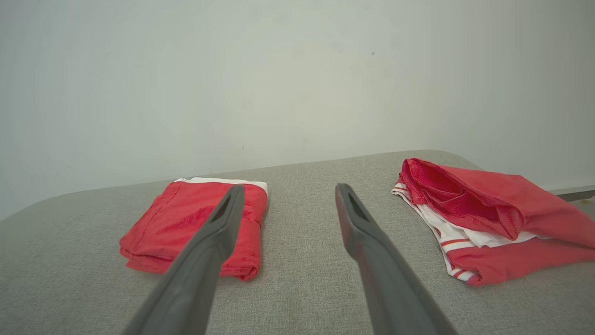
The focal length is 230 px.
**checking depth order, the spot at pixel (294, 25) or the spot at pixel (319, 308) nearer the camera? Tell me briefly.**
That would be the spot at pixel (319, 308).

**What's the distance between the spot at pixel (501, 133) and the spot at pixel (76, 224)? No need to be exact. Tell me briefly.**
roughly 106 cm

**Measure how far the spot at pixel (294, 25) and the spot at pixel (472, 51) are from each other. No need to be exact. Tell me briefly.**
Estimated: 46 cm.

